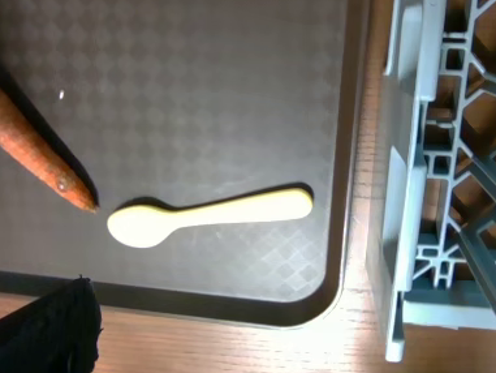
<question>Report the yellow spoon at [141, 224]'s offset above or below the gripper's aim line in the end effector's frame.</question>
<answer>Move the gripper 0.108 m down.</answer>
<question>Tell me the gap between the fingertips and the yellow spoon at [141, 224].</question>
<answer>That's about 0.255 m.</answer>
